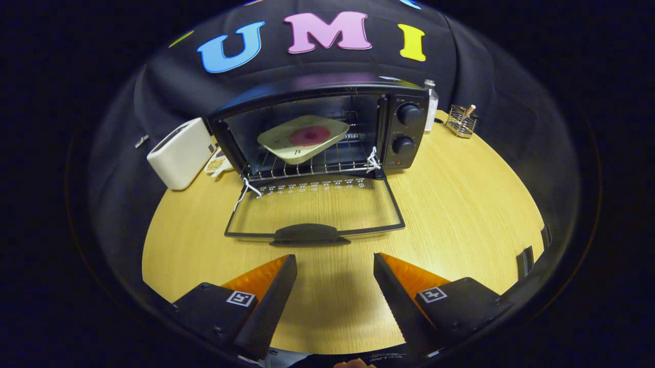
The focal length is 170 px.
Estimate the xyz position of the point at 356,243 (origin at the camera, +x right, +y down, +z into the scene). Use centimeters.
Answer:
(3.6, 8.9, 23.5)

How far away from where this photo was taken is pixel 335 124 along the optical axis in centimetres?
27.4

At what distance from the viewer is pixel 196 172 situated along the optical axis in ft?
1.249

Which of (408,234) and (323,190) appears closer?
(408,234)

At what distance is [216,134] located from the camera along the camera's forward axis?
197 mm

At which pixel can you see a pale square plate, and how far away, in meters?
(302, 140), 0.256 meters

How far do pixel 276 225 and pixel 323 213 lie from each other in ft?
0.272

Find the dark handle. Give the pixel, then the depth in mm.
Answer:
(307, 233), 206 mm

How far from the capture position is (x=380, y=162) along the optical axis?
279 millimetres

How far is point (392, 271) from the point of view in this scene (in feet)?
0.348

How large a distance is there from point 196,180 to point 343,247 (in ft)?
1.539

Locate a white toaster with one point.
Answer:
[179,152]

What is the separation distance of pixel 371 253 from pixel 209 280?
29.5 centimetres

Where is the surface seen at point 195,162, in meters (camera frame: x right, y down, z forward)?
(-0.406, -0.097, 0.368)

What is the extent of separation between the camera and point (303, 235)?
20.7cm

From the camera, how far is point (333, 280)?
20.1cm

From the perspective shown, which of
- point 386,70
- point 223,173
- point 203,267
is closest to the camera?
point 203,267

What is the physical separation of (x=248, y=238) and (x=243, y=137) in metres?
0.197

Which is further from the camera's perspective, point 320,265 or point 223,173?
point 223,173

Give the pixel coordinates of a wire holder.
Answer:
(460, 121)

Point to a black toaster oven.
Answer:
(358, 102)

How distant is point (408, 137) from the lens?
23.7 cm

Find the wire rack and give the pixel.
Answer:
(327,162)
